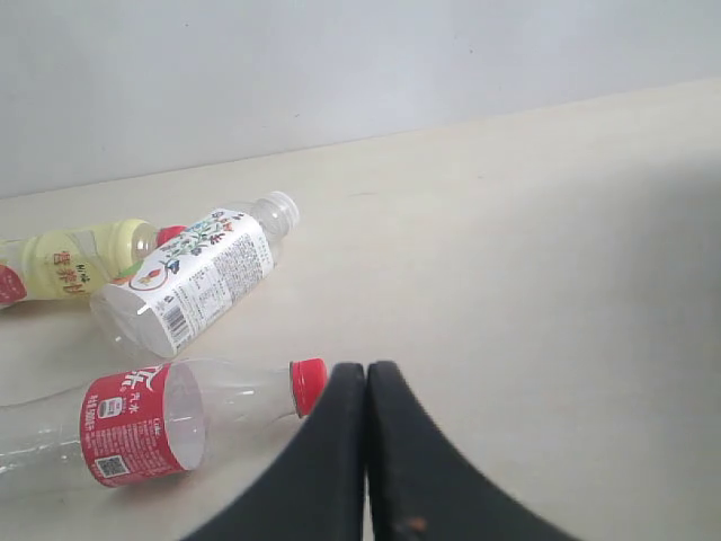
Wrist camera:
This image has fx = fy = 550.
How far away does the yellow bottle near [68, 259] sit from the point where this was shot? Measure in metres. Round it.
0.44
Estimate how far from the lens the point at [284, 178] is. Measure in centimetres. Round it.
62
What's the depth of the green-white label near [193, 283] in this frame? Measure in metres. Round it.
0.38
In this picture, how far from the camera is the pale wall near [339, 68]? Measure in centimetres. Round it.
62
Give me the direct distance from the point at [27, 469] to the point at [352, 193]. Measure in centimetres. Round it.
36
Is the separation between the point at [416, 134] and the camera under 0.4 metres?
No.
